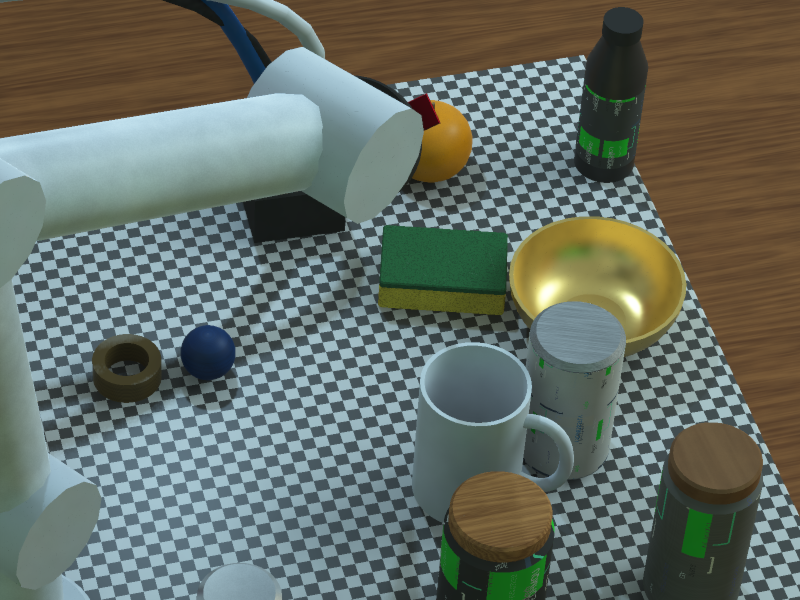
The distance between the lens and the can near (574, 384) is 196 centimeters.
Looking through the camera, the bowl near (601, 275) is about 217 centimeters away.
The distance from the camera to the jar near (496, 540) comes out to 185 centimeters.
Point (721, 568) has a depth from the camera of 191 centimeters.
In this image, the depth of point (98, 359) is roughly 207 centimeters.
Relative to the camera, point (396, 498) sits at a depth of 202 centimeters.
The camera sees point (115, 199) at a depth of 161 centimeters.
Seen from the camera, point (497, 591) lies at a depth of 188 centimeters.
